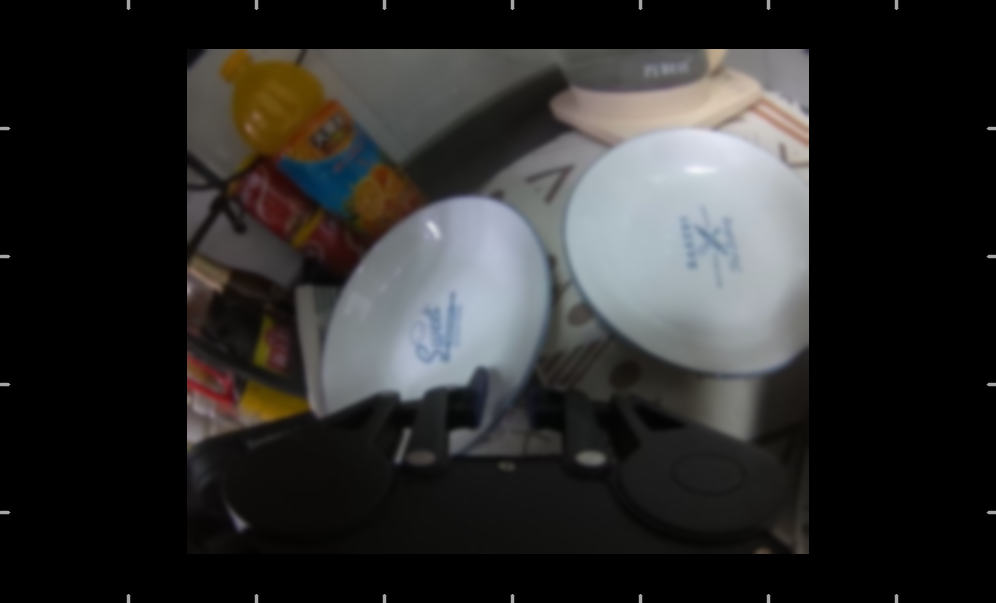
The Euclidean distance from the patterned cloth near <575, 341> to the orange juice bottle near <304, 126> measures 253 mm.
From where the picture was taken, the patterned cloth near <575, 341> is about 160 mm away.
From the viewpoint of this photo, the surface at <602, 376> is 144 mm away.
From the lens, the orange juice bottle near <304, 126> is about 151 mm away.
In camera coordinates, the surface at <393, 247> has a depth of 233 mm.
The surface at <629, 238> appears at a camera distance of 161 mm.
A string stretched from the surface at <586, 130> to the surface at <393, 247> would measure 202 mm.
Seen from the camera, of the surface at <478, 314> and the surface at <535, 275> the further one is the surface at <478, 314>.
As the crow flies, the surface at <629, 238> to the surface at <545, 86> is 239 mm.
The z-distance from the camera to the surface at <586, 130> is 221 mm.
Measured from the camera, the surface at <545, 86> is 264 mm away.
